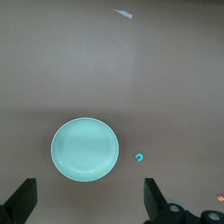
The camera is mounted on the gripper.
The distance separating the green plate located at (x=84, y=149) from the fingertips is 39.4 centimeters.
